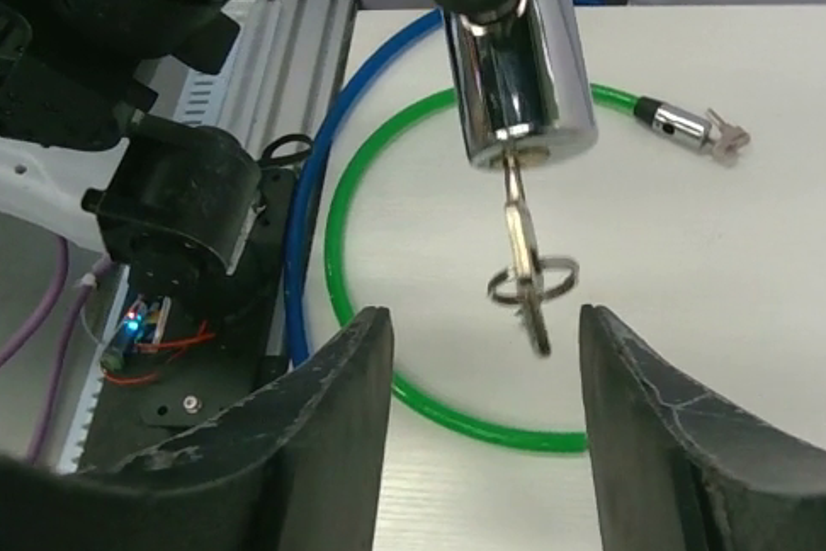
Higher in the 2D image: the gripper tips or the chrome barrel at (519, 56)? The chrome barrel at (519, 56)
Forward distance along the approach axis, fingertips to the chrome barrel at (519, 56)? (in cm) 2.0 cm
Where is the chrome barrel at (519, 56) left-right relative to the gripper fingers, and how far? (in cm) Right 0.6 cm
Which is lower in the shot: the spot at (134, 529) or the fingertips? The spot at (134, 529)
